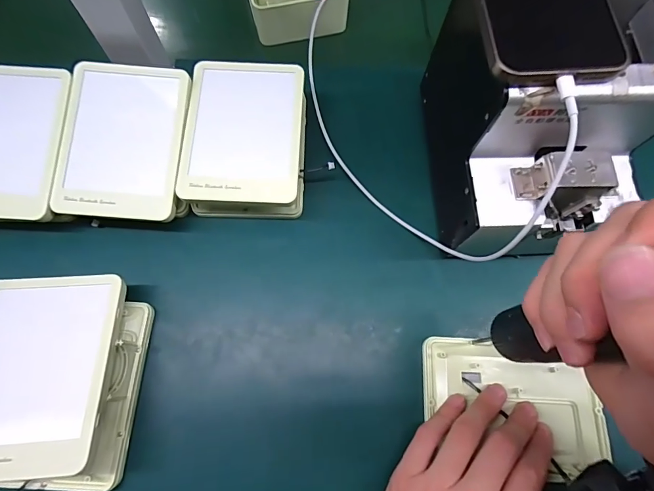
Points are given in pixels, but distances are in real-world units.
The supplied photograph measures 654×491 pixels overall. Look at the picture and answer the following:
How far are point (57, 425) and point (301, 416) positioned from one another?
20.6 centimetres

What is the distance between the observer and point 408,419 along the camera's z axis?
29.8cm

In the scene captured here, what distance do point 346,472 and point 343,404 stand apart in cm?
4.7

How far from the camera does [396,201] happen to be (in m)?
0.355

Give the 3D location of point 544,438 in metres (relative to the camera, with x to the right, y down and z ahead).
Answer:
(0.153, 0.136, 0.269)

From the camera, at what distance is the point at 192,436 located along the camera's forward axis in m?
0.284

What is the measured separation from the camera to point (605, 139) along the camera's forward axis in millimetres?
291

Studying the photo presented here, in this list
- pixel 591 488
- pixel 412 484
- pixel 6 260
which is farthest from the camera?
pixel 6 260

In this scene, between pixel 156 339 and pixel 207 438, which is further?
pixel 156 339

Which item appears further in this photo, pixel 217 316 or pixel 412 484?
pixel 217 316

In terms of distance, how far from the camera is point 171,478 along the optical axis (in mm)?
277

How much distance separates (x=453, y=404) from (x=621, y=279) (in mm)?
197

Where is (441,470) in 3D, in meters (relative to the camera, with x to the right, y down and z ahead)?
(0.074, 0.146, 0.247)

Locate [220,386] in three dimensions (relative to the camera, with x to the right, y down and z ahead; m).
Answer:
(-0.084, 0.111, 0.298)

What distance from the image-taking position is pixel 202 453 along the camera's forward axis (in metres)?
0.282

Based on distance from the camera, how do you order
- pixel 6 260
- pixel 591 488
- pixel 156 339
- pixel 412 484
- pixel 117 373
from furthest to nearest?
1. pixel 6 260
2. pixel 156 339
3. pixel 117 373
4. pixel 412 484
5. pixel 591 488

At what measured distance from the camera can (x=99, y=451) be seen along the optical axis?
0.271 meters

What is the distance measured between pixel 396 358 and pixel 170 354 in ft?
0.603

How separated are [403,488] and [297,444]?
83mm

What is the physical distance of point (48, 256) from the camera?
343 mm

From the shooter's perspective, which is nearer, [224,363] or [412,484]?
[412,484]

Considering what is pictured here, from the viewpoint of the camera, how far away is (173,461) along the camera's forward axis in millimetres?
280

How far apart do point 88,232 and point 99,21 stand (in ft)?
0.581
